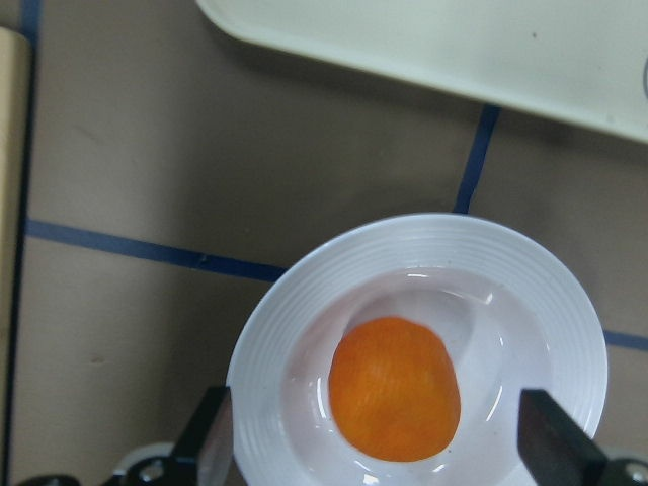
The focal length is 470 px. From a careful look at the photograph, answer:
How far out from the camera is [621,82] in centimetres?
28.6

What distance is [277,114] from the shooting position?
0.893 ft

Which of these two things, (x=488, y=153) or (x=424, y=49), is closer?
(x=424, y=49)

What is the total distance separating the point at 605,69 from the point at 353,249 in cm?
18.7

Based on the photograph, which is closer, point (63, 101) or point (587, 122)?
point (63, 101)

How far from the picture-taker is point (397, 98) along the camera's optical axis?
0.275 metres

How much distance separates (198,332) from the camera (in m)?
0.302

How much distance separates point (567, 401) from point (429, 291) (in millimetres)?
120

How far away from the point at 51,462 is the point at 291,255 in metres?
0.212

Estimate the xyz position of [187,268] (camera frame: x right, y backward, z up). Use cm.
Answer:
(-8.9, -29.1, -1.7)

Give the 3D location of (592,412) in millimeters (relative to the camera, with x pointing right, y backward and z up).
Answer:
(169, -305, -111)

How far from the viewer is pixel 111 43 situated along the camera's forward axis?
255 mm

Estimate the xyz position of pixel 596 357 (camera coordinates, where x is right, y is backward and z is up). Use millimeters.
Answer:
(168, -301, -74)

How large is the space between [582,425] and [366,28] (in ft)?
0.922

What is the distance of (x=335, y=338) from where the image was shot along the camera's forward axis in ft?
0.971

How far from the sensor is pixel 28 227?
27.2cm

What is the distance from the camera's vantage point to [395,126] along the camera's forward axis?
0.280 metres

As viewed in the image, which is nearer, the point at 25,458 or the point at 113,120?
the point at 113,120

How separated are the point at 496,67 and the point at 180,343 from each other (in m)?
0.256

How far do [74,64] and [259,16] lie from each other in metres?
0.104

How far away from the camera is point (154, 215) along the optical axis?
11.06 inches
